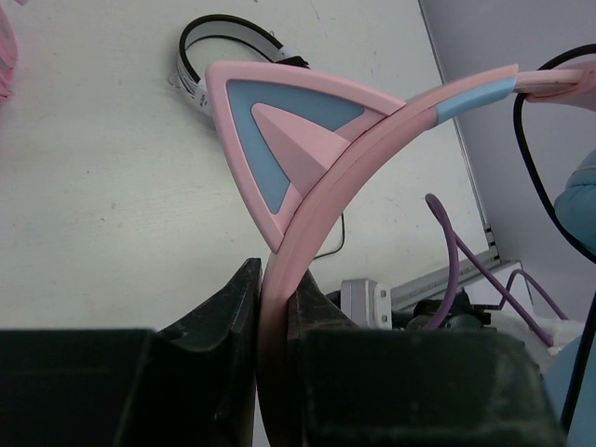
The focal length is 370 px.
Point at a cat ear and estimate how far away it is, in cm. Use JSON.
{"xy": [286, 120], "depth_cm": 9.6}
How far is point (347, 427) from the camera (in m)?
0.030
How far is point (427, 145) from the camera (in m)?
0.684
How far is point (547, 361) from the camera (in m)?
0.329
